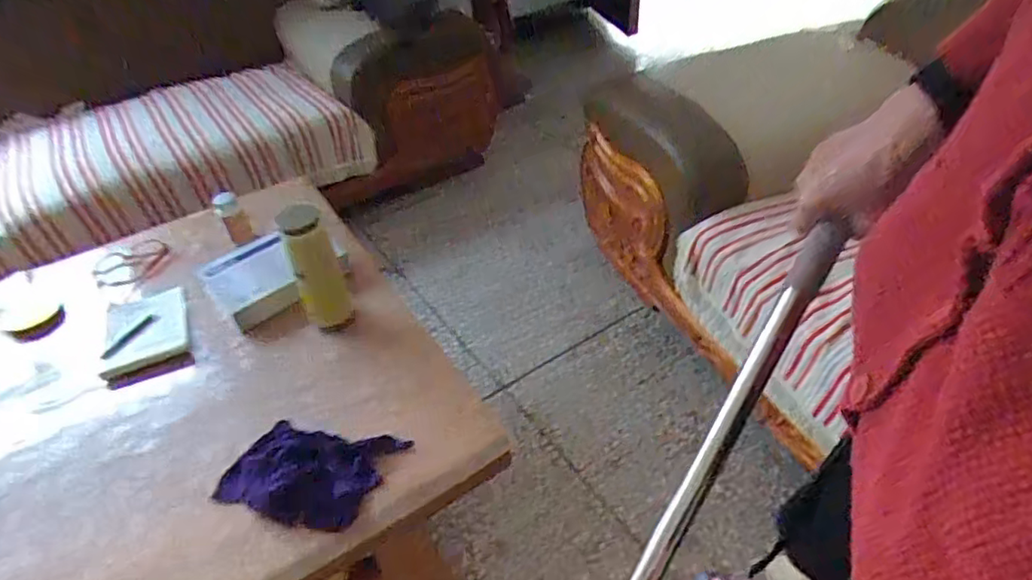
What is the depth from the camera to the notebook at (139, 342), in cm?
104.5
